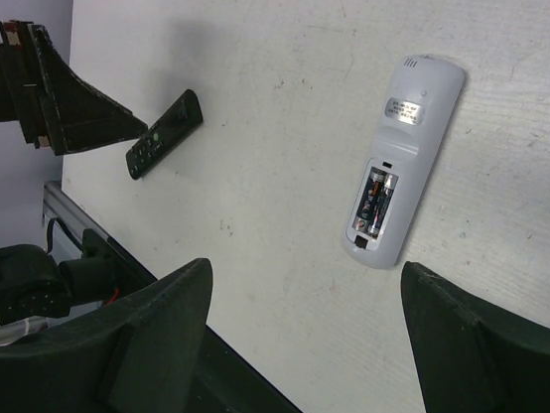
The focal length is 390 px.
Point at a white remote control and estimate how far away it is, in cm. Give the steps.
Position in the image: (426, 84)
Endpoints: (359, 261), (435, 59)
Size in pixels = √((435 − 359)² + (261 − 59)²) = 216 px
Real size ≈ 13.8 cm
Distance = focal length × real size / size in pixels = 390 × 13.8 / 216 = 24.9 cm
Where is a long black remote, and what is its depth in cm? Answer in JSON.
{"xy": [181, 119], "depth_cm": 40.8}
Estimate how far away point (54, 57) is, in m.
0.305
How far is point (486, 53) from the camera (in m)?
0.229
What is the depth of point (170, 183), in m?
0.455
